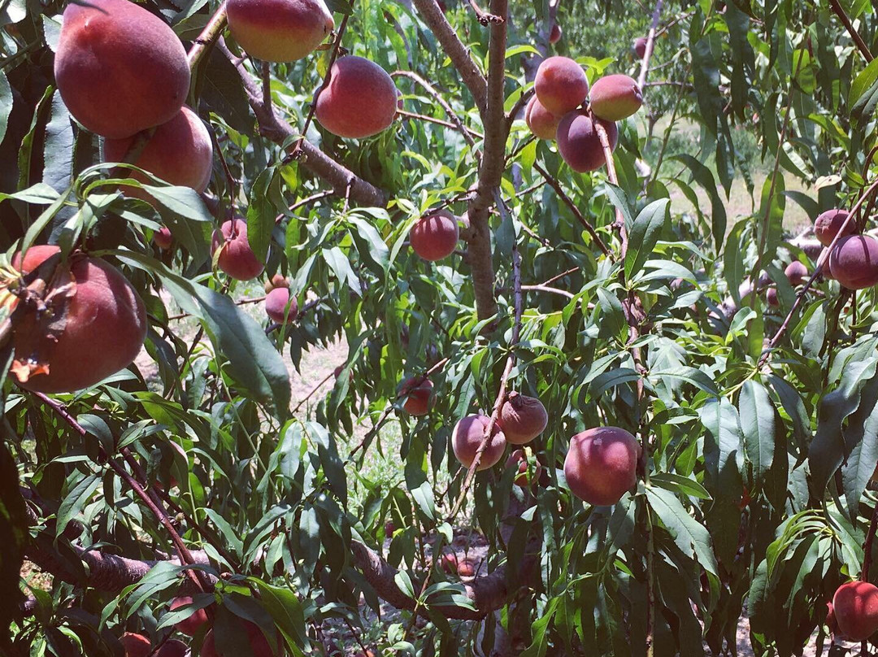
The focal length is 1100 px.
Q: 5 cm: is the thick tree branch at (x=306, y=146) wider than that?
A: No
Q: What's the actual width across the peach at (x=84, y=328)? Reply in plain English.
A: That'd be about 8.0 cm.
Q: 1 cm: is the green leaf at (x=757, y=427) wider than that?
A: Yes
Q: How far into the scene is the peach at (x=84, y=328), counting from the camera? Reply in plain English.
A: The depth is 61.2 cm.
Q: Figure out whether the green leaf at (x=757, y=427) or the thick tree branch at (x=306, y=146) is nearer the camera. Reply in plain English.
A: The green leaf is the nearer one.
